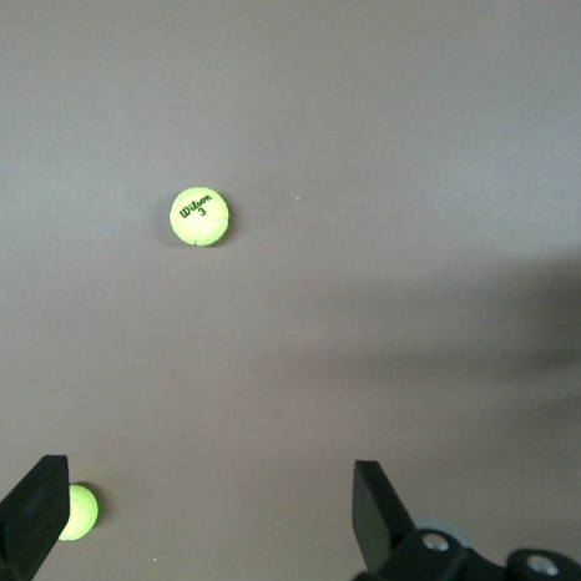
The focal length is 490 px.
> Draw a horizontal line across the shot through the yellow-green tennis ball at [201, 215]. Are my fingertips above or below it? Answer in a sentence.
The fingertips appear below the yellow-green tennis ball at [201, 215] in the shot.
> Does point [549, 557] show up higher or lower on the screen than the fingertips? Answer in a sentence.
Point [549, 557] is lower in the photo.
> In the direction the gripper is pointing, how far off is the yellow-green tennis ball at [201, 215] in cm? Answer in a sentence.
For the fingertips to be even with the yellow-green tennis ball at [201, 215], the arm must advance 39.8 centimeters.
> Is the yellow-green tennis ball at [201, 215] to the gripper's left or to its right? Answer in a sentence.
With the gripper as reference, the yellow-green tennis ball at [201, 215] sits to the left.
